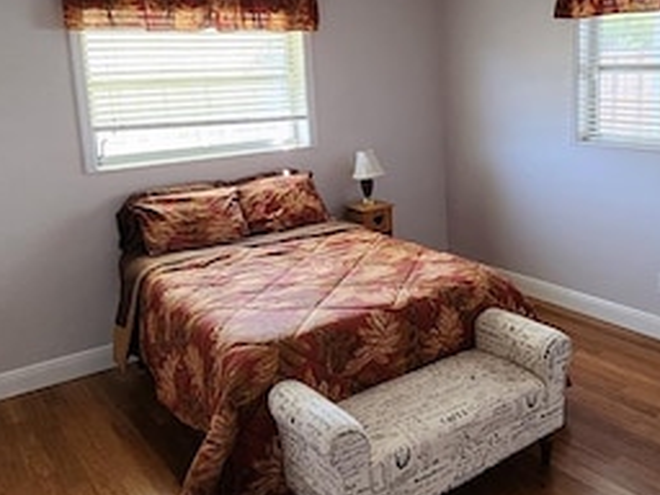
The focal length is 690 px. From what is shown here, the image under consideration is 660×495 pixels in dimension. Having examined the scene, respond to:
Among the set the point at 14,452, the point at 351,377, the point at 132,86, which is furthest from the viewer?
the point at 132,86

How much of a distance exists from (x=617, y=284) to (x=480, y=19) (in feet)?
6.15

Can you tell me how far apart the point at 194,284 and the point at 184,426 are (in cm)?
61

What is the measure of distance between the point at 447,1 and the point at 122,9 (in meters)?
2.09

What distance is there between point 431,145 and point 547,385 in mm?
2553

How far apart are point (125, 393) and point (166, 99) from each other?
153cm

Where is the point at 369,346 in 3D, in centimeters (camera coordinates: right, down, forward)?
(17, 36, 260)

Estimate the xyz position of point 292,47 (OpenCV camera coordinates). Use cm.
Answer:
(-20, -121, 419)

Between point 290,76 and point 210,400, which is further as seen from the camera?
point 290,76

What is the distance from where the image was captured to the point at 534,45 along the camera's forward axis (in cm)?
391

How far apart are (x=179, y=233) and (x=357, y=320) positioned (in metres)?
1.39

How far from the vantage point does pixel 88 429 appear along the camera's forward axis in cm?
331

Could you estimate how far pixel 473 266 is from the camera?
3.03 m

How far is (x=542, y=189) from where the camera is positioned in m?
4.13

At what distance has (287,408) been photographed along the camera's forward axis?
2306mm

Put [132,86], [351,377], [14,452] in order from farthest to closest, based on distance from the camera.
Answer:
[132,86], [14,452], [351,377]

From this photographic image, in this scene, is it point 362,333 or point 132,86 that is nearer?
point 362,333

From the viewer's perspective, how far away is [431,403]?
2.43m

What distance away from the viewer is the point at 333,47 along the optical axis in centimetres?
426

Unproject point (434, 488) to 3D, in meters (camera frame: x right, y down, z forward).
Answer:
(0.36, 0.78, 2.31)

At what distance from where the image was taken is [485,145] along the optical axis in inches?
176

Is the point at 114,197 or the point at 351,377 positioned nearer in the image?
the point at 351,377

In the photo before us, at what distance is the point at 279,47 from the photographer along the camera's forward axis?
4166mm
